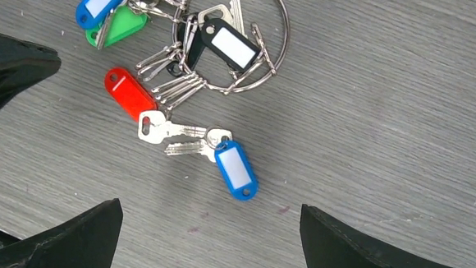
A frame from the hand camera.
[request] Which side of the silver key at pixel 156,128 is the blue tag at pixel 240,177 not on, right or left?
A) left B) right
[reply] A)
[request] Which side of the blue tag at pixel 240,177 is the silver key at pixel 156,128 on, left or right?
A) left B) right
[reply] A)
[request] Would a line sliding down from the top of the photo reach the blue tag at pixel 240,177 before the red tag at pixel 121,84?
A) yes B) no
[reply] B)
